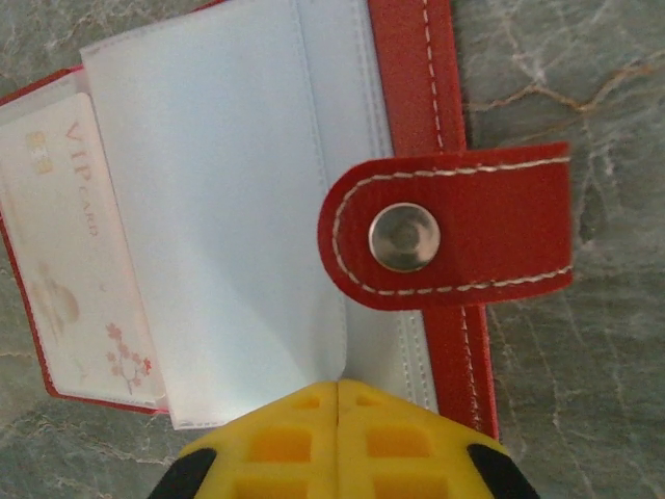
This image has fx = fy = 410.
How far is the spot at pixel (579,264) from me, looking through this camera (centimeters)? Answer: 7.2 cm
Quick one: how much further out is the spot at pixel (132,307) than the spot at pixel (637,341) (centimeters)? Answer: 4.3 cm
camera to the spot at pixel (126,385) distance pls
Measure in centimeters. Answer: 12.3 cm
